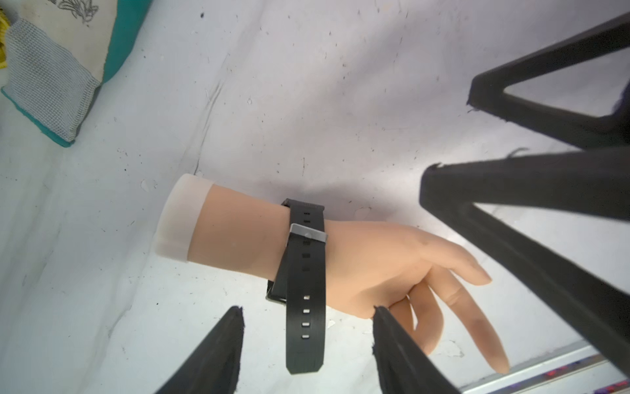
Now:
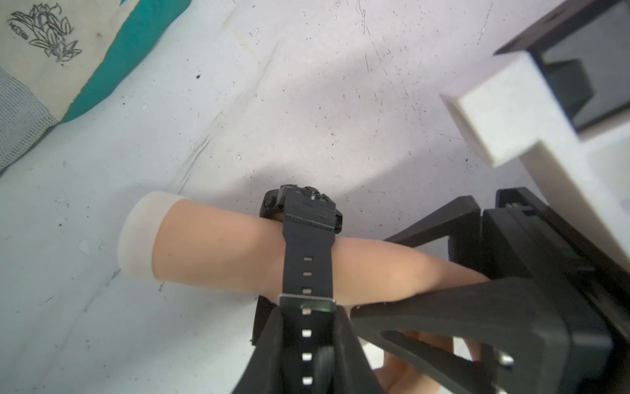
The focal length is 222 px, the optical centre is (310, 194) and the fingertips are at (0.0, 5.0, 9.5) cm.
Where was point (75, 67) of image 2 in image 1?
[98, 26]
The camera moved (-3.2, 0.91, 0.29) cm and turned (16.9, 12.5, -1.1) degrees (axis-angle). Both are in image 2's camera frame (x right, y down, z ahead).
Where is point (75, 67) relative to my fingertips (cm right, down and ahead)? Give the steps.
Same point in image 1: (98, 26)
Lens distortion: small, but non-square pixels can throw off triangulation
Depth by eye ≈ 16.3 cm
Right of the camera ≈ -17.3 cm
Down from the camera ≈ -8.8 cm
Offset = (right, down, depth) - fingertips = (-17.3, -8.8, 16.3) - (0.0, 5.0, 9.5) = (-17.3, -13.8, 6.8) cm
Between the fingers? no
